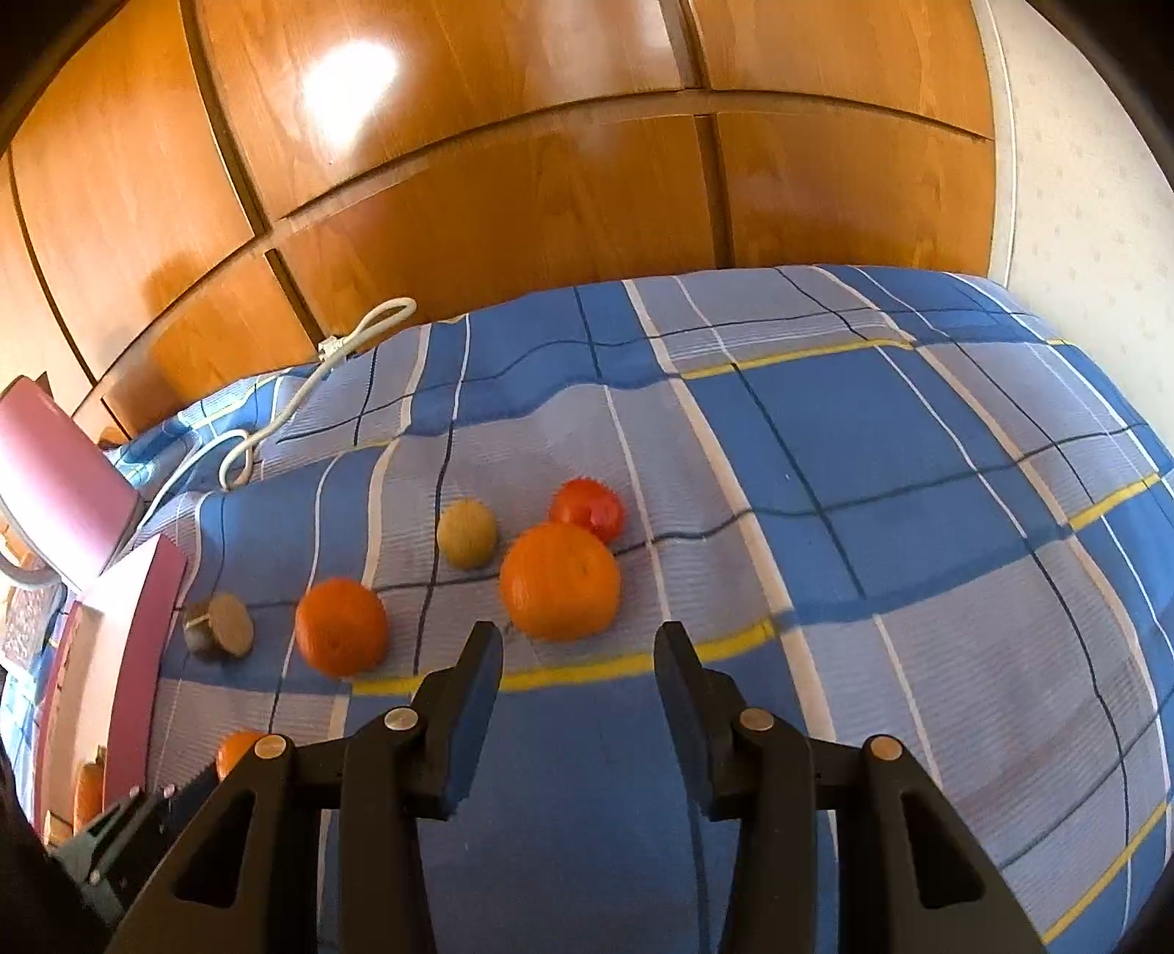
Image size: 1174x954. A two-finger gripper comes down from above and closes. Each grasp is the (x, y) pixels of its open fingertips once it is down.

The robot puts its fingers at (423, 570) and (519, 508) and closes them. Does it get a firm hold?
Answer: Yes

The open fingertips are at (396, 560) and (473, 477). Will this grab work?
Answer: No

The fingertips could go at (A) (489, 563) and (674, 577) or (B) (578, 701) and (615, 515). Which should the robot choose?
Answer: A

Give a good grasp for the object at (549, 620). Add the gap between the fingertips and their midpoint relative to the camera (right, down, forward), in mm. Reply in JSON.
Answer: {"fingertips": [[495, 613], [640, 579]], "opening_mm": 53, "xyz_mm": [-4, 30, 155]}

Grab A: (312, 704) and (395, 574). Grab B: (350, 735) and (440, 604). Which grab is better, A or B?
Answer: A

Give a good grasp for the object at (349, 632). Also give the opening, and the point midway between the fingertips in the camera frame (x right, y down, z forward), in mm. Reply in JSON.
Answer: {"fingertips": [[313, 699], [395, 580]], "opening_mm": 62, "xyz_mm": [-90, 51, 161]}

